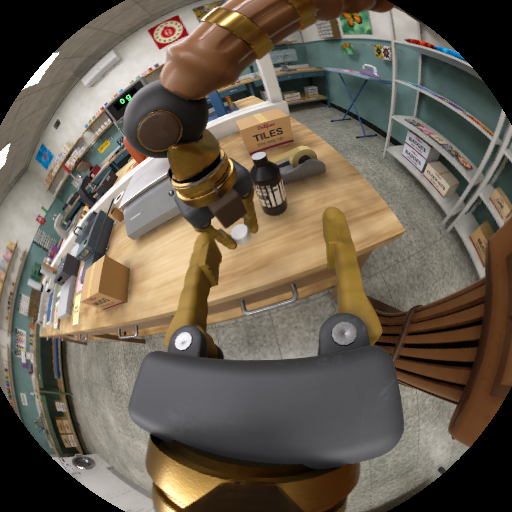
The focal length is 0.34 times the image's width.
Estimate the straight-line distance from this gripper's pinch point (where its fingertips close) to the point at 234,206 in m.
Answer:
0.057

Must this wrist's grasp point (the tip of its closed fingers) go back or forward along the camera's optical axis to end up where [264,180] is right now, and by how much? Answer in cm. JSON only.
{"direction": "forward", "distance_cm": 13.3}

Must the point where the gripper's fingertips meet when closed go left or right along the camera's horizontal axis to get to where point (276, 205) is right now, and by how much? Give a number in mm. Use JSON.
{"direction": "right", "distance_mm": 30}

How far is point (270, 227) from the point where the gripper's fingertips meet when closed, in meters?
0.216

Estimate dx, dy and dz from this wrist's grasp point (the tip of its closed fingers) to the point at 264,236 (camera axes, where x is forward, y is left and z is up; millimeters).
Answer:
(206, -7, 22)

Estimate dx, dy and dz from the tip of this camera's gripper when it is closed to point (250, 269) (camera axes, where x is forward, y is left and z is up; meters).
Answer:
(0.184, 0.020, -0.041)

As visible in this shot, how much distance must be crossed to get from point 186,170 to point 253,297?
12.46 inches

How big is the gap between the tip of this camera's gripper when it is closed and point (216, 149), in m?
0.087

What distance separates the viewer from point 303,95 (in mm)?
2248

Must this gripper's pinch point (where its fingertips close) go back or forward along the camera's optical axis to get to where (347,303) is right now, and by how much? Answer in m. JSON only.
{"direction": "back", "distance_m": 0.074}

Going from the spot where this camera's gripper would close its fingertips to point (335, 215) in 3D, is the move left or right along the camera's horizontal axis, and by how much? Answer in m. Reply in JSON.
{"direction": "right", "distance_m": 0.044}

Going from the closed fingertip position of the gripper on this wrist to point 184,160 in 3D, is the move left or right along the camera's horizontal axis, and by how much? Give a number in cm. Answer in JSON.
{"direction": "left", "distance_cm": 6.3}

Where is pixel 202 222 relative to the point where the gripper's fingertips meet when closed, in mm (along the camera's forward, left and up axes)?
(52, 70, 21)

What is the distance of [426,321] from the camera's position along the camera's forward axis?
265 mm

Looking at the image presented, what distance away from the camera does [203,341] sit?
2.55 inches

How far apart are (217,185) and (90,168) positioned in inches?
183.21

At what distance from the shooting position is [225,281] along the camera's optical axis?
12.69 inches

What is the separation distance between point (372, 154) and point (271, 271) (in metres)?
2.073

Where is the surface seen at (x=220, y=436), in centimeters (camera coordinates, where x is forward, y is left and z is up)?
(2.5, 0.9, -4.4)

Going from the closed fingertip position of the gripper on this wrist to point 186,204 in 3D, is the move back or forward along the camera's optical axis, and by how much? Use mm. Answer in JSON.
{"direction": "forward", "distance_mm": 33}
